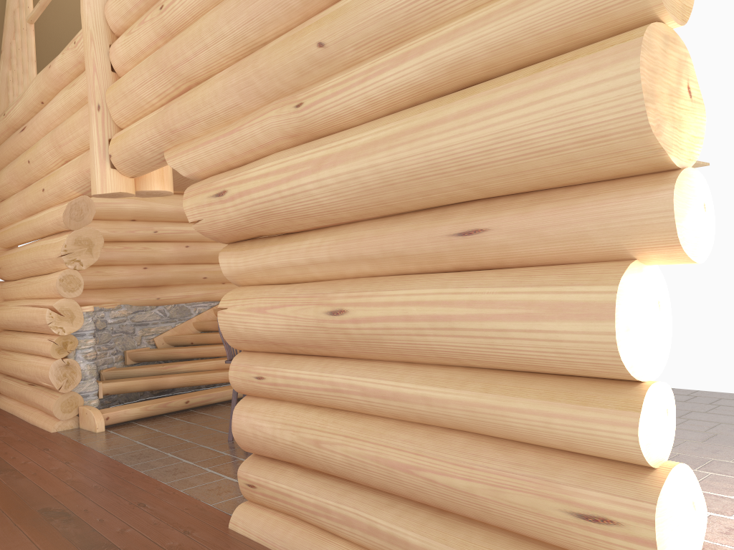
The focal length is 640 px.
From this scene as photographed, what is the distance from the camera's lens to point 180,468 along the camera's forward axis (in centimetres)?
581

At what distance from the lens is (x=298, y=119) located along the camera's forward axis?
3739 millimetres

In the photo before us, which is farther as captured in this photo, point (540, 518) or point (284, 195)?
point (284, 195)

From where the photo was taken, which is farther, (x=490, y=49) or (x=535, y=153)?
(x=490, y=49)

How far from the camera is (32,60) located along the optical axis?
8.72m

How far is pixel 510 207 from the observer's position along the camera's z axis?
2729 millimetres

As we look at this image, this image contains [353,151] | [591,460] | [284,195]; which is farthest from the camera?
[284,195]

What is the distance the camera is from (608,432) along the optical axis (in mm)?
2294

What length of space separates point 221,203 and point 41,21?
7.41 metres

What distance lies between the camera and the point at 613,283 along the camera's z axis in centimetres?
229

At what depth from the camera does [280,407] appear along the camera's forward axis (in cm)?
401

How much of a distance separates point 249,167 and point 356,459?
1.99 m

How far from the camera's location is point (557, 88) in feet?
7.71

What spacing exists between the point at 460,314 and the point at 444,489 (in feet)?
2.65

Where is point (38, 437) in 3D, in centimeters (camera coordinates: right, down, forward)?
(-389, 192, 752)

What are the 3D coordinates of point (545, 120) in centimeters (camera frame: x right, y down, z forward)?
(67, -58, 240)

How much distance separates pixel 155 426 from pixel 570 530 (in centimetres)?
635

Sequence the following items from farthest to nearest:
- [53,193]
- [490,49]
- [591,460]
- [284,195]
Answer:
[53,193]
[284,195]
[490,49]
[591,460]

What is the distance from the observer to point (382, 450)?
319 cm

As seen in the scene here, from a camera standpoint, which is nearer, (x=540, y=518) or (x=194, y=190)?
(x=540, y=518)

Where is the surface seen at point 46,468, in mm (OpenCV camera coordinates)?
(-3079, 1858, 6115)

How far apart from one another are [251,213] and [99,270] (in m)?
6.21

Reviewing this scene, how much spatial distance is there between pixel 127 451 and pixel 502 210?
533cm
